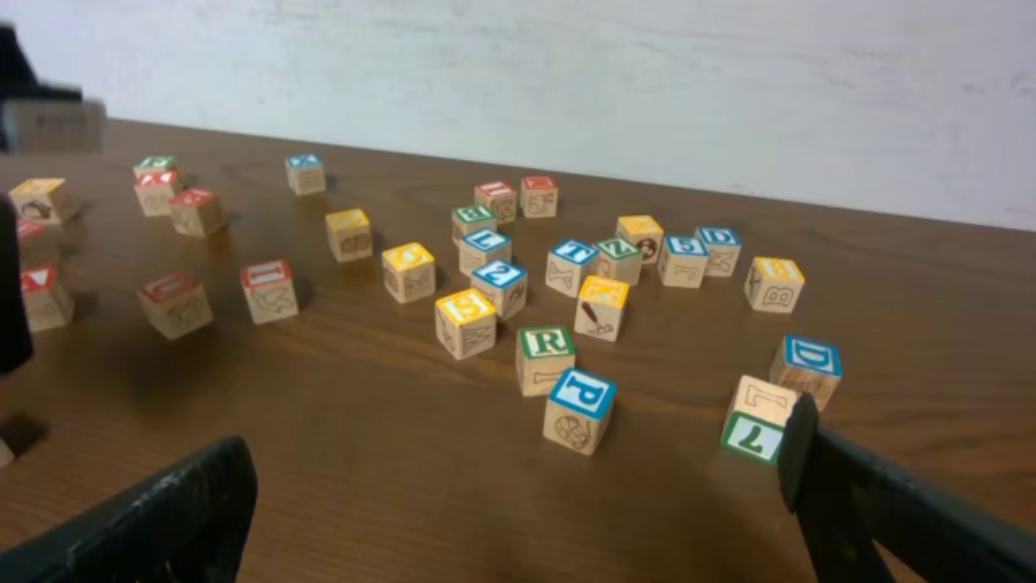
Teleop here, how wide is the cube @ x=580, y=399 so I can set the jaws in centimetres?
3.2
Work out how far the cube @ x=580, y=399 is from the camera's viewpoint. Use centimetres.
27.7
